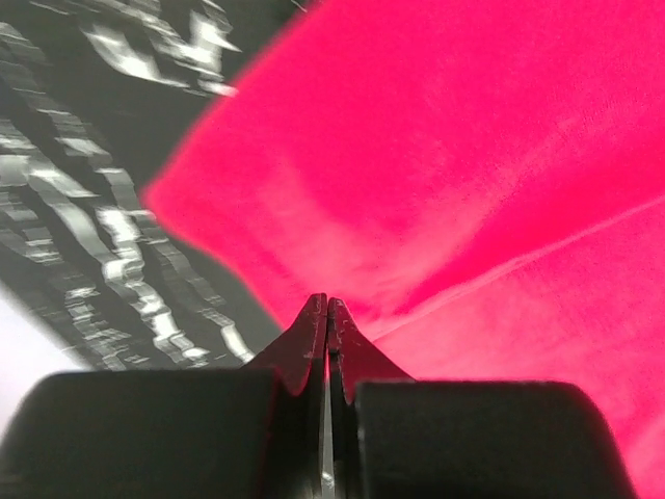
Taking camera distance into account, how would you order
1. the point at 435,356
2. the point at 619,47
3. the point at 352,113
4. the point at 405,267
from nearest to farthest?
the point at 619,47 < the point at 352,113 < the point at 405,267 < the point at 435,356

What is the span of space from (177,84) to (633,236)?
190 mm

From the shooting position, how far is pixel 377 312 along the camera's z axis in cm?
20.0

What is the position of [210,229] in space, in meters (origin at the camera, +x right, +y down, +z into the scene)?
(-0.062, -0.012, 0.204)

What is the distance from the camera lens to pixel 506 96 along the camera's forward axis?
136 mm

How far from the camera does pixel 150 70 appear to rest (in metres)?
0.169

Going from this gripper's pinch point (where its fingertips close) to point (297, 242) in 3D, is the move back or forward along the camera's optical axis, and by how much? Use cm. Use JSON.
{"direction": "forward", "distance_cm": 4.5}

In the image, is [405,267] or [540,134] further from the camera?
[405,267]

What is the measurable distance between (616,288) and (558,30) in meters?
0.103

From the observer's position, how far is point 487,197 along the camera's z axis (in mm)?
156

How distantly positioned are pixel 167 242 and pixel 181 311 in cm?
5.0

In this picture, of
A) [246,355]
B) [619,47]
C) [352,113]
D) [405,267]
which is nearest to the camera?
[619,47]

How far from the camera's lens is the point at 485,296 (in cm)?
18.3

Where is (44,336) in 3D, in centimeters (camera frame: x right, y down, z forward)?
(-22.0, 6.3, 30.4)

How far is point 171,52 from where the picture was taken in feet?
0.533

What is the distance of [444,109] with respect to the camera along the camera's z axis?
0.476 ft

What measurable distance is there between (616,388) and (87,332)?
12.77 inches

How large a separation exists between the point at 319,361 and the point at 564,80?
11.8 cm

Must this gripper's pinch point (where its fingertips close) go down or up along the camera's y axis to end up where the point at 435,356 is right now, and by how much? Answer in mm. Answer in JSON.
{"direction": "down", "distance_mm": 34}

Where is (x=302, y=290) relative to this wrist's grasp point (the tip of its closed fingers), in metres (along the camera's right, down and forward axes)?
(-0.014, 0.000, 0.059)

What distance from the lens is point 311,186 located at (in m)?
0.177

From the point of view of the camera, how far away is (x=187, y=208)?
0.661 ft

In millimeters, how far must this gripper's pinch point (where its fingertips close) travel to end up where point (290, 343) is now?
53

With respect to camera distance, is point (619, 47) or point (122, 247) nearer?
point (619, 47)

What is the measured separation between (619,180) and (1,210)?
0.318 m

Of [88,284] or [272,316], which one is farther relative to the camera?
[88,284]

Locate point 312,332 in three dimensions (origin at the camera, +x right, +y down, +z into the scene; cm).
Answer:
(-0.6, 2.0, 10.4)
